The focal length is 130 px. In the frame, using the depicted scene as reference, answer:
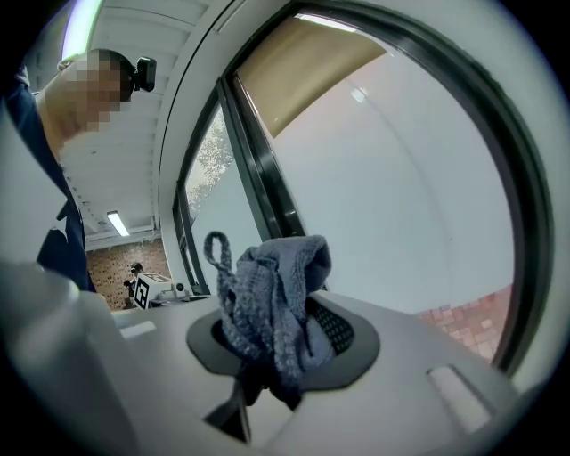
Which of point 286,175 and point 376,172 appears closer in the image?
point 376,172

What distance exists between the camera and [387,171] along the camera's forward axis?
306 mm

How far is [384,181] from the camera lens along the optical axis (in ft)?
1.040

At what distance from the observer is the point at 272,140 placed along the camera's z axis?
0.538 meters

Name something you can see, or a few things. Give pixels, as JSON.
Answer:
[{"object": "cloth", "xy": [272, 306]}]

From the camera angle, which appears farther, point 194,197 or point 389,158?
point 194,197

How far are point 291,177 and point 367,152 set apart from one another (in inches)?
11.09

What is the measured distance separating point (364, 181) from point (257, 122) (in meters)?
0.575

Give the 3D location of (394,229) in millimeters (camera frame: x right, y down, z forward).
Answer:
(307, 13, 317)

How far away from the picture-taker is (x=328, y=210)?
1.447 ft

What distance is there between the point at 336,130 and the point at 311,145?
0.332 feet

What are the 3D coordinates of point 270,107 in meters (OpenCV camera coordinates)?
(-0.068, -0.544, 0.504)

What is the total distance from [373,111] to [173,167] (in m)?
2.285

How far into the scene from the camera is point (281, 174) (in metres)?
0.533

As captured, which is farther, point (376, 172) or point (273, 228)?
point (273, 228)

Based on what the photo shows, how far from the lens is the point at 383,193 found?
1.065 feet

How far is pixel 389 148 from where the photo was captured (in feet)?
0.949

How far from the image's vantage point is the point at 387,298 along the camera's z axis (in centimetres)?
33.5
